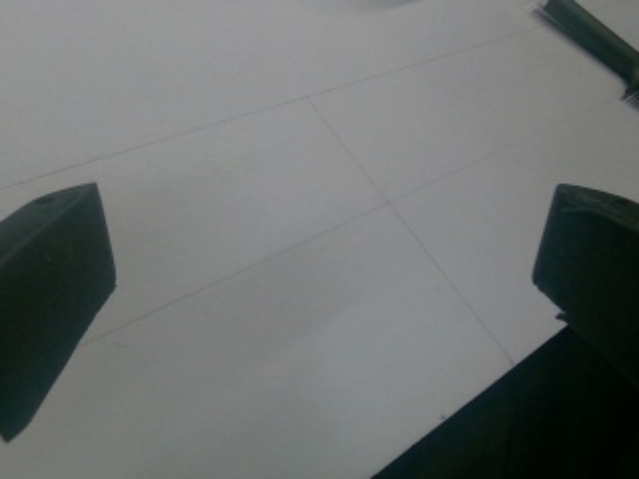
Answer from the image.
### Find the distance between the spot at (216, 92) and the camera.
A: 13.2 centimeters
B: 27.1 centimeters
B: 27.1 centimeters

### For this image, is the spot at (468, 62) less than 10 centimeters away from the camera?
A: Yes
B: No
B: No

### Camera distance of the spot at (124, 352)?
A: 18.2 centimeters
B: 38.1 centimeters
A: 18.2 centimeters

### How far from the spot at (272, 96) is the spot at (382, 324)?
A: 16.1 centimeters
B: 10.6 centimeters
A: 16.1 centimeters

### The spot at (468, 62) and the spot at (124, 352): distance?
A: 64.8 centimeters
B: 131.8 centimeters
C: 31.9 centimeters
C: 31.9 centimeters

